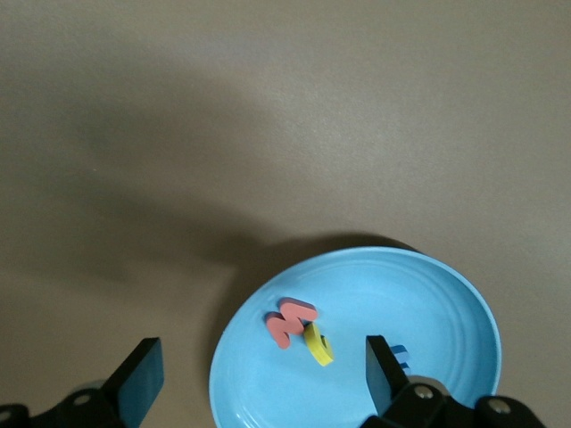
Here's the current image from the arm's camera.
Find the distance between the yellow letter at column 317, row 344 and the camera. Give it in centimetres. 21.7 centimeters or so.
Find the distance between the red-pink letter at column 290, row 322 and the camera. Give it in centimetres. 22.5 centimeters or so.
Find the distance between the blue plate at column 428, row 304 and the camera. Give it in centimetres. 23.7 centimeters or so.
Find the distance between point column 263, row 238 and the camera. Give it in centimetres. 22.0 centimeters or so.
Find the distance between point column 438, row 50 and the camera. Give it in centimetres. 20.0 centimeters or so.
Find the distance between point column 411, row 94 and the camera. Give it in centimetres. 20.5 centimeters or so.
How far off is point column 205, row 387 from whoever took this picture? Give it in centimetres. I'd say 24.5 centimeters.
